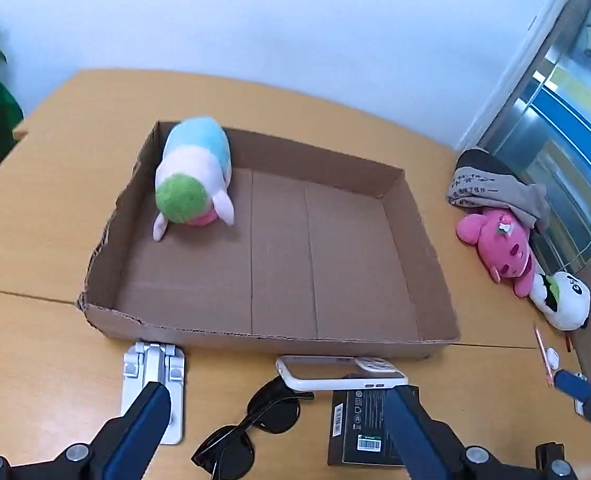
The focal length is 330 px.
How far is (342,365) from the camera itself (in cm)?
34.0

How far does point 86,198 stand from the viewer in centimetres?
43.8

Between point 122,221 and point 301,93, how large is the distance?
754 mm

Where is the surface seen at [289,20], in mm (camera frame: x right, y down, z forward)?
(-5, -618, 759)

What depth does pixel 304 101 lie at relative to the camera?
0.898 meters

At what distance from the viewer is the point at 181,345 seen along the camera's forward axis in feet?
1.090

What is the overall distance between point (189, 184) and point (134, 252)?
0.391 feet

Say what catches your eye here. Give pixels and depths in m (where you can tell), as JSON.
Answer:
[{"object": "black box", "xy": [362, 428], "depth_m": 0.296}, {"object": "panda plush", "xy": [562, 301]}, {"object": "pink plush", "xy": [499, 243], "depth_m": 0.590}, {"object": "white phone case", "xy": [341, 374]}, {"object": "grey cloth bag", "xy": [494, 188], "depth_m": 0.685}, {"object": "white folding stand", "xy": [173, 411]}]

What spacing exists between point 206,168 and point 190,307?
0.565 ft

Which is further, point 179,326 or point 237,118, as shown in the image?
point 237,118

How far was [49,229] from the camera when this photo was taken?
38.2 cm

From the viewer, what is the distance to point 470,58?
80.1 centimetres

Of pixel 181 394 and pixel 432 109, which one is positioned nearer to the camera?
pixel 181 394

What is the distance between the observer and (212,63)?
2.777 ft

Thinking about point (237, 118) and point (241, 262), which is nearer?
point (241, 262)

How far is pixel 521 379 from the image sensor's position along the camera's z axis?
1.538 feet

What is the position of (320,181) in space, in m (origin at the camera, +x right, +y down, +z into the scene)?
(0.046, -0.109, 0.595)

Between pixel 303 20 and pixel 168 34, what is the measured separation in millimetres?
379
